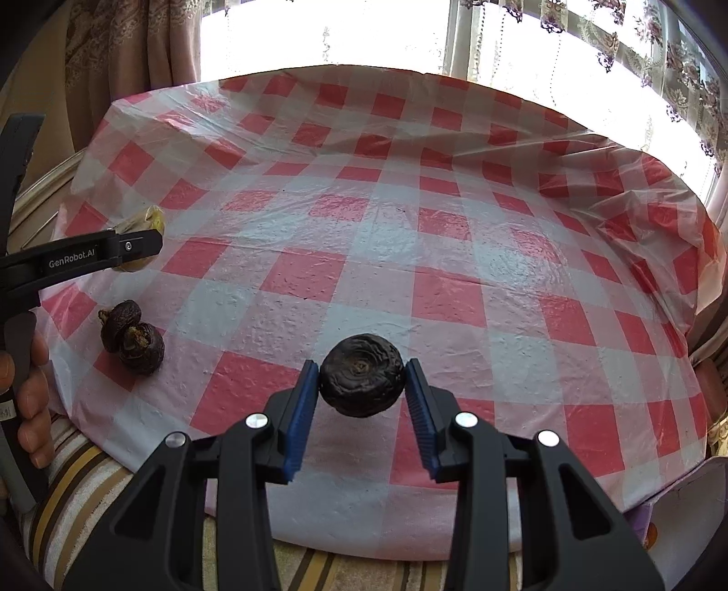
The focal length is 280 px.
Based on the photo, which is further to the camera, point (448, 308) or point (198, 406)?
point (448, 308)

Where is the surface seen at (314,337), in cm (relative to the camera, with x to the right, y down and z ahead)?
(-3.1, 2.4, 17.7)

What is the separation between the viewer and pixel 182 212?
0.958 ft

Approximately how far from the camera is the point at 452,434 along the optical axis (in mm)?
74

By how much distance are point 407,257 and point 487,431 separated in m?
0.185

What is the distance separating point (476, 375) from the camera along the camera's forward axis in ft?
0.530

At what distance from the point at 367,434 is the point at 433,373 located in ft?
0.182

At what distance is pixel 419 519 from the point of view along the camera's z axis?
102 millimetres

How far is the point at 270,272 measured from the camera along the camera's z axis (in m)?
0.218

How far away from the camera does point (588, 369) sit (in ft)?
0.533

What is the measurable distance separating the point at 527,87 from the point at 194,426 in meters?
0.779

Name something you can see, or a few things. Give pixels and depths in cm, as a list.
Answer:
- dark fruit (362, 375): 11.3 cm

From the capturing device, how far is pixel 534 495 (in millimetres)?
51

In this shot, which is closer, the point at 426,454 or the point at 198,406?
the point at 426,454

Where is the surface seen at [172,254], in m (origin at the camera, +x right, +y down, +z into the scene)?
(-0.191, -0.045, 0.233)

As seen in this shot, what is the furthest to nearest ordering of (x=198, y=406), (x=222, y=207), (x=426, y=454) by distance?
(x=222, y=207), (x=198, y=406), (x=426, y=454)

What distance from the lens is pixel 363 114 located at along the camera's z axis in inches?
17.60

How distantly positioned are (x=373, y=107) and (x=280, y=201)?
0.312 m
